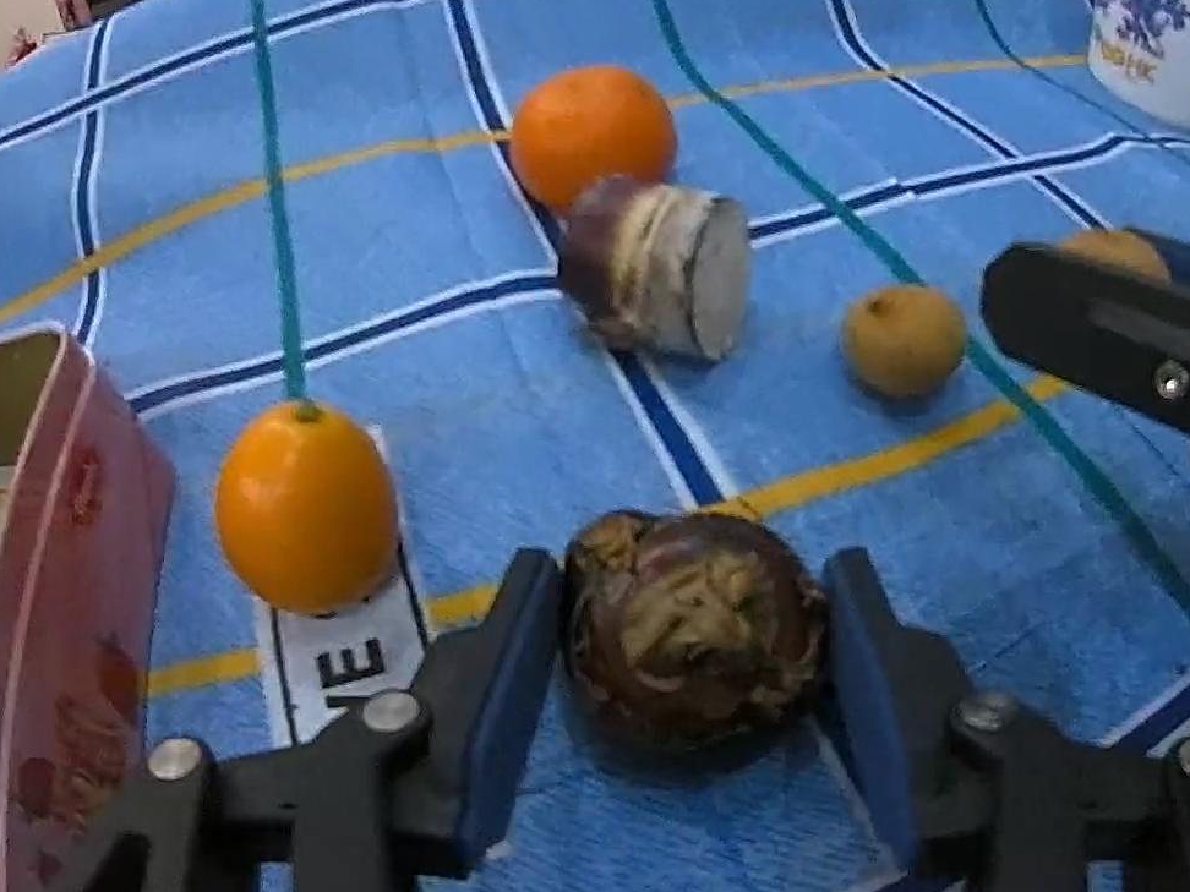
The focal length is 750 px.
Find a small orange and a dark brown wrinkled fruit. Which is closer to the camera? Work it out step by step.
Small orange: pixel (599, 120), depth ≈ 19.2 cm
Dark brown wrinkled fruit: pixel (694, 623), depth ≈ 10.1 cm
Comparison: 10.1 < 19.2
Answer: dark brown wrinkled fruit
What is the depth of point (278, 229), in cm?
20.2
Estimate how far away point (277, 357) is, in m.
0.172
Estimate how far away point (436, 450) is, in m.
0.153
